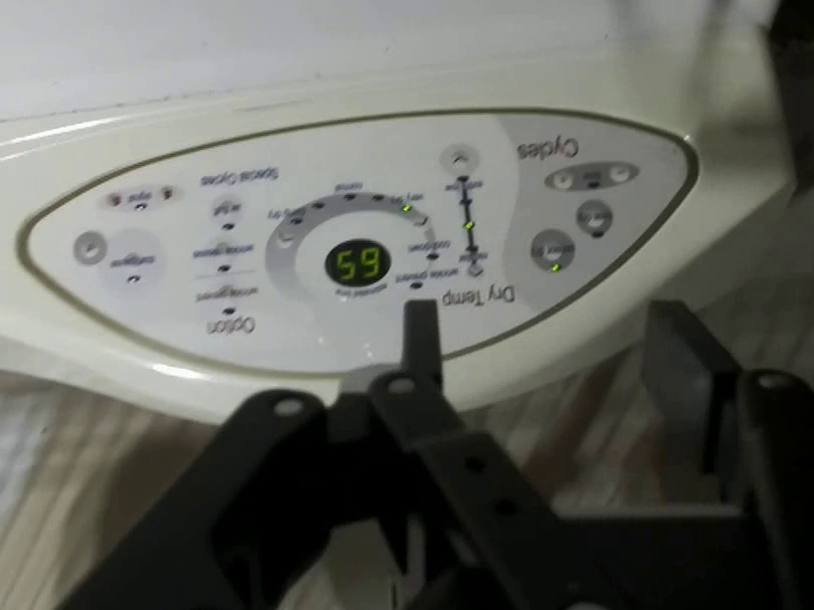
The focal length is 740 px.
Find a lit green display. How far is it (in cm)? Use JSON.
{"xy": [357, 262], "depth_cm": 38.3}
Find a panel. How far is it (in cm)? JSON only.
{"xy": [331, 339], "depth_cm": 38.1}
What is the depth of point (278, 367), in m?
0.382
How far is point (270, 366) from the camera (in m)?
0.382
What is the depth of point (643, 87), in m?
0.386
